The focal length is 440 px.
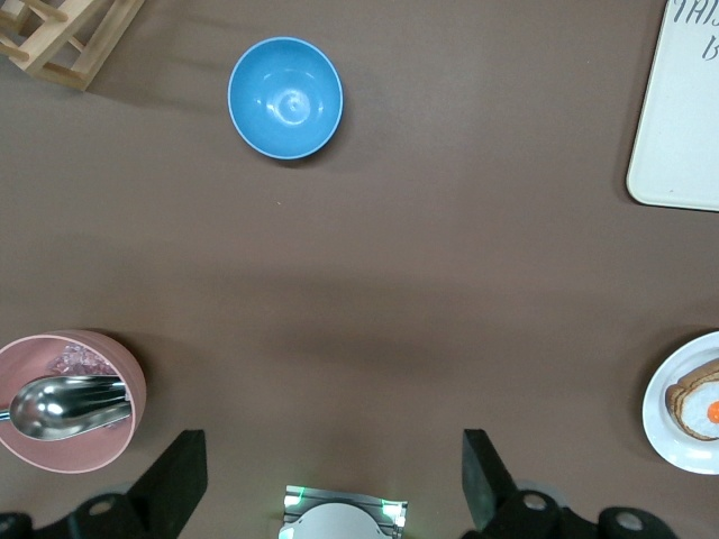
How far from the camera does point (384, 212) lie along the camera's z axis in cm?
58.2

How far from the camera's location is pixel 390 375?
2.084ft

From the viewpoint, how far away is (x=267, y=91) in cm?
53.6

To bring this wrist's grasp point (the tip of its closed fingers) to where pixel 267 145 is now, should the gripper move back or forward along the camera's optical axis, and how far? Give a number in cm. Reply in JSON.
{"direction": "forward", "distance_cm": 37.3}

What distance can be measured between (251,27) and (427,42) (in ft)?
0.719

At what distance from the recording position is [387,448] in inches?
26.09

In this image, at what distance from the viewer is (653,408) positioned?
616 millimetres

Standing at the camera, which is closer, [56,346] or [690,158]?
[690,158]

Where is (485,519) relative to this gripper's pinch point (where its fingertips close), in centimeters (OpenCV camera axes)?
(4.4, 0.4, -4.7)

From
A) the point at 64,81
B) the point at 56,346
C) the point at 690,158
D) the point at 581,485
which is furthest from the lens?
the point at 581,485

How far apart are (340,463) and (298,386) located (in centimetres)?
14.3

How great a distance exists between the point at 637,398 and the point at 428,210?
41.9 centimetres

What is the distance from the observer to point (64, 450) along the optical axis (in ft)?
1.985

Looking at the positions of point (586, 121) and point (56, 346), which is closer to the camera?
point (586, 121)

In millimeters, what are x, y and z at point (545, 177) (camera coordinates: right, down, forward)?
(239, -126, 568)

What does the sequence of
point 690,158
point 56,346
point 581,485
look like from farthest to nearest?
point 581,485 > point 56,346 > point 690,158

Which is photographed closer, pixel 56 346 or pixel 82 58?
pixel 82 58

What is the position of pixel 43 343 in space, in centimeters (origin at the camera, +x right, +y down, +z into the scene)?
(-43.6, 9.4, 58.8)

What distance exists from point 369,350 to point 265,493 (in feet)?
0.967

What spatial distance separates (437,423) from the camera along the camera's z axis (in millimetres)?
651

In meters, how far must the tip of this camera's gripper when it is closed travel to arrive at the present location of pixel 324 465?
0.561

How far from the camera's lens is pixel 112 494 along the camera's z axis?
109 mm

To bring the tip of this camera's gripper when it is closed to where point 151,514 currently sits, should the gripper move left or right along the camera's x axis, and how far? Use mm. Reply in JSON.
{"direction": "left", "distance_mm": 45}

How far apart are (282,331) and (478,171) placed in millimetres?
347

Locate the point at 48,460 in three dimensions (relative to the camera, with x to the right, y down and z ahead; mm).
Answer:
(-431, 256, 592)

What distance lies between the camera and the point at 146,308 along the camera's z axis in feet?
2.036

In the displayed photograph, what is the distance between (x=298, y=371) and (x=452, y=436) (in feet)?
0.828
